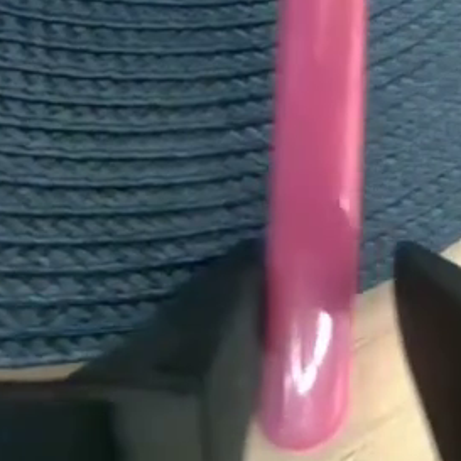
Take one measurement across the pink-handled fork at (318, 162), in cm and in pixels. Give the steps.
Actual span ≈ 1.6 cm
Edges: (272, 160), (361, 164)
Apparent span = sqrt((361 - 272)^2 + (164 - 160)^2) = 89 px
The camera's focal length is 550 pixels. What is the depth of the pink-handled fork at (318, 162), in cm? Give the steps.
Distance from the camera = focal length * actual span / apparent span = 550 * 1.6 / 89 = 9.9 cm
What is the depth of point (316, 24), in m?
0.092
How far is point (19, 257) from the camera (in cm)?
8.9
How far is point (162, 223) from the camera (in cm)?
9.9
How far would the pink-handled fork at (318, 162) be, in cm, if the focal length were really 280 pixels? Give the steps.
Distance from the camera = focal length * actual span / apparent span = 280 * 1.6 / 89 = 5.0 cm
